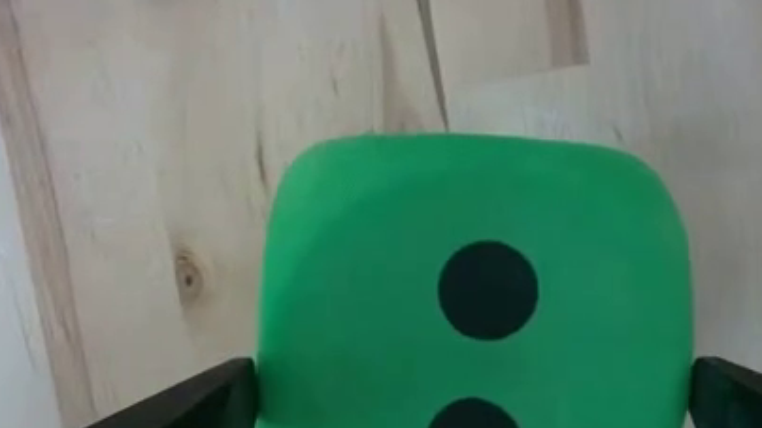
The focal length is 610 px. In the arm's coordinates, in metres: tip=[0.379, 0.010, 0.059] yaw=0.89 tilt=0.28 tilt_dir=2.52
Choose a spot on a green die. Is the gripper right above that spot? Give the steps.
Green die: at (478, 342)
Going straight down, the gripper lands at: (478, 379)
Offset right in the picture ≈ -0.001 m
Offset up in the picture ≈ 0.008 m
Picture right, in the arm's axes = (cos(yaw), sin(yaw)) = (cos(0.89), sin(0.89)) = (0.629, 0.777)
Picture up, in the arm's axes = (-sin(yaw), cos(yaw)) = (-0.777, 0.629)
Move = offset right × picture right + offset up × picture up = -0.001 × (0.629, 0.777) + 0.008 × (-0.777, 0.629) = (-0.007, 0.004) m
Goal = tip + move = (0.379, 0.010) + (-0.007, 0.004) = (0.372, 0.014) m
Length of the move = √((-0.007)² + 0.004²) = 0.008 m
Lined up (within 0.02 m)? 0.008 < 0.02, so yes
